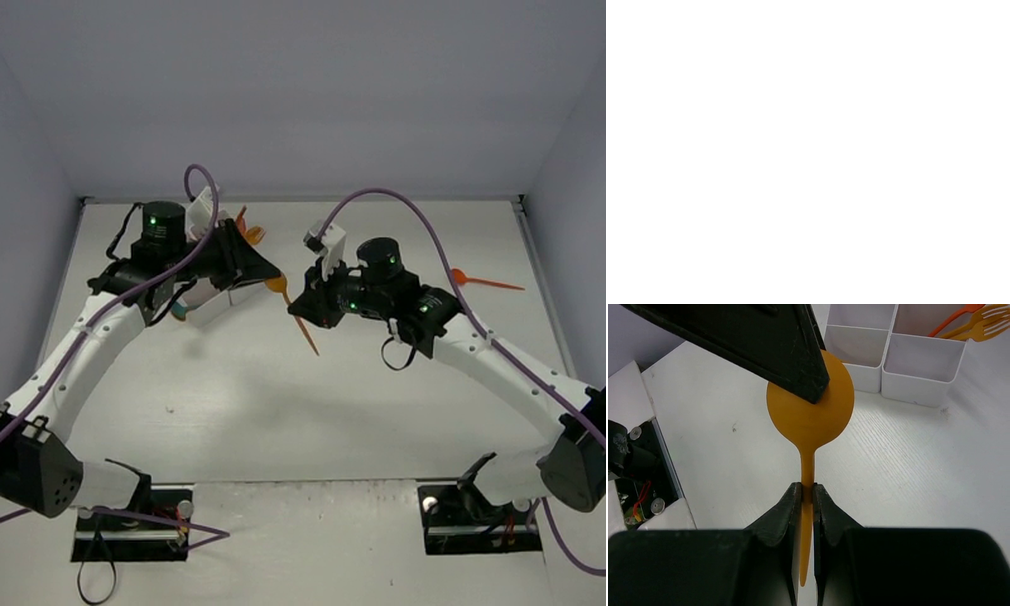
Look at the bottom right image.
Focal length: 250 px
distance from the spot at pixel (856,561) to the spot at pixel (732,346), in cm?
About 8.7cm.

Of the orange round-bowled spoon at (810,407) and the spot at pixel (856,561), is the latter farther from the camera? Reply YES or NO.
NO.

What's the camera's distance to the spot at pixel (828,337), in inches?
About 14.9in.

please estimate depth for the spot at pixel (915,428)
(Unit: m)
About 0.377m.

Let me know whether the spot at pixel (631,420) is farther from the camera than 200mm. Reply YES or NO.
YES.

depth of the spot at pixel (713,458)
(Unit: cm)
About 45.2cm.

